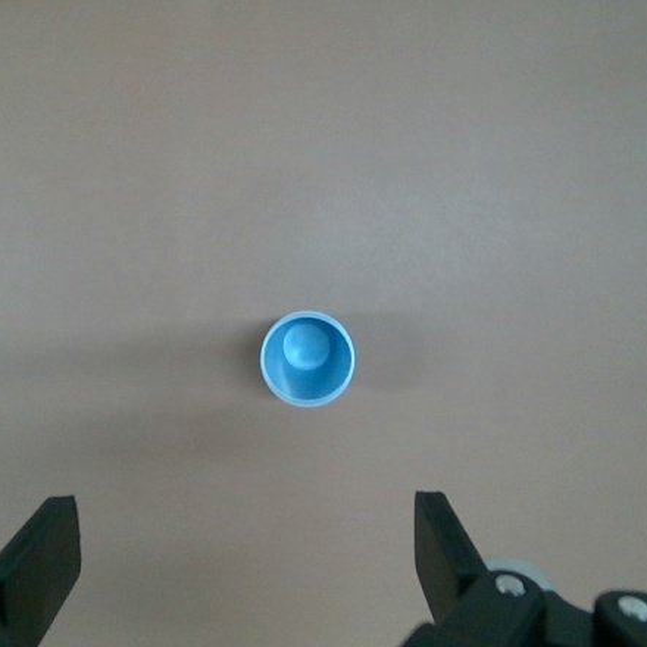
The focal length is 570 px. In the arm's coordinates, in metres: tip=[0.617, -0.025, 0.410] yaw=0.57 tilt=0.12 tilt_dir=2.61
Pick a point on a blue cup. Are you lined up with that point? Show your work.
Blue cup: pixel (308, 353)
Where the gripper would land: (293, 353)
Error right in the picture ≈ 0.014 m
Error up in the picture ≈ -0.001 m
Picture right, in the arm's axes = (cos(yaw), sin(yaw)) = (cos(0.57), sin(0.57)) = (0.842, 0.540)
Picture up, in the arm's axes = (-sin(yaw), cos(yaw)) = (-0.540, 0.842)
Move = error right · picture right + error up · picture up = 0.014 · (0.842, 0.540) + (-0.001) · (-0.540, 0.842) = (0.012, 0.007) m
Goal = tip + move = (0.617, -0.025) + (0.012, 0.007) = (0.629, -0.018) m
Distance to move = √(0.012² + 0.007²) = 0.014 m
Lined up (within 0.02 m)? 0.014 < 0.02, so yes
